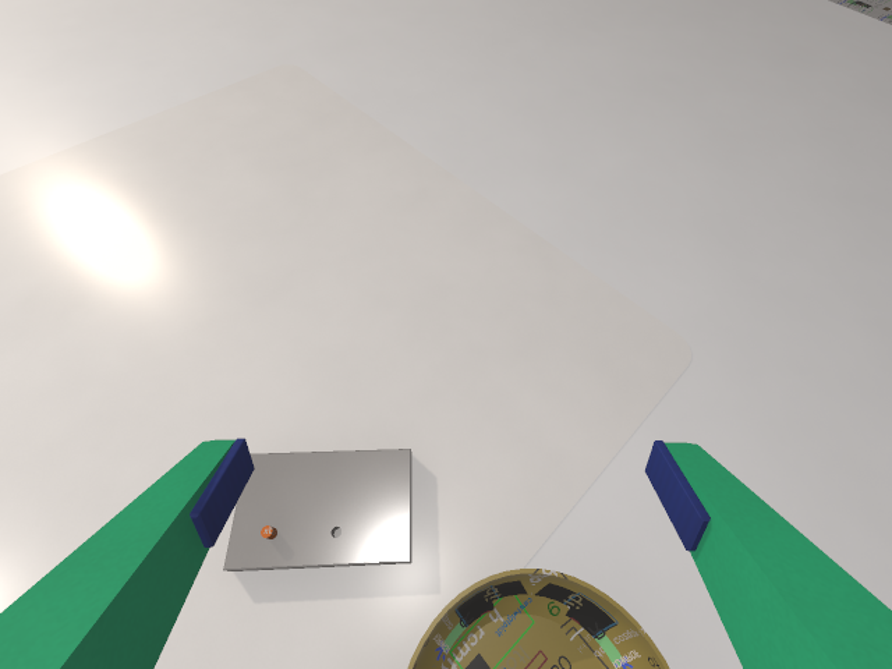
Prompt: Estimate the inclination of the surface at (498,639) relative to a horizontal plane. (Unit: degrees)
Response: 0 deg

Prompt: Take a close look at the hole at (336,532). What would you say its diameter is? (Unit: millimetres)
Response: 4 mm

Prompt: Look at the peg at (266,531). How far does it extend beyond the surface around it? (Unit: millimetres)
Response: 6 mm

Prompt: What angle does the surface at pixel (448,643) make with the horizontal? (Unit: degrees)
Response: 49 deg

